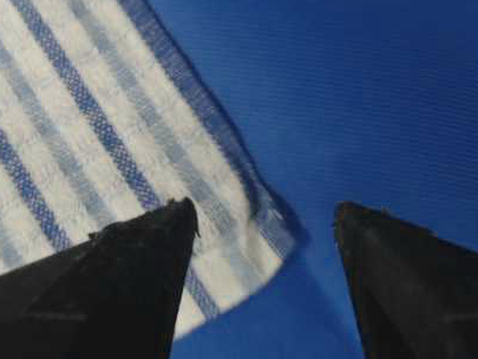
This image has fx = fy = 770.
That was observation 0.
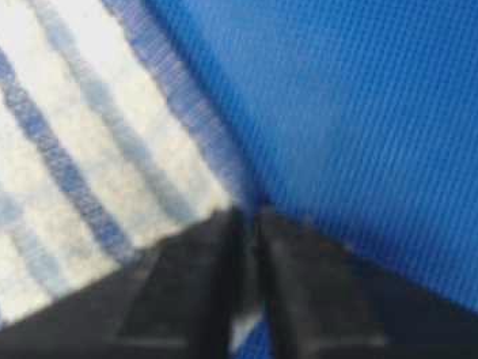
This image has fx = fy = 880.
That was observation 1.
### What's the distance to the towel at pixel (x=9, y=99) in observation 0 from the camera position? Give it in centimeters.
roughly 22.5cm

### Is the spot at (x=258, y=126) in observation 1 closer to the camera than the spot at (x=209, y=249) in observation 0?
yes

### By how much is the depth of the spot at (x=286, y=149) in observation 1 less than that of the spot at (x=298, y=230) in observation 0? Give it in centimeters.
5.0cm

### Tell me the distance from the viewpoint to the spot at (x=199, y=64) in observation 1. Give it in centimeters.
roughly 16.5cm

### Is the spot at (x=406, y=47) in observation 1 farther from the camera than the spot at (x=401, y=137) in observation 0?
no

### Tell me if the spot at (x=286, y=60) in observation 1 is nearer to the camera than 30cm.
yes

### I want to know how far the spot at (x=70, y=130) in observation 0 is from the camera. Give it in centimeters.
roughly 22.2cm

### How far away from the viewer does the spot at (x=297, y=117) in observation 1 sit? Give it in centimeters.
roughly 15.0cm

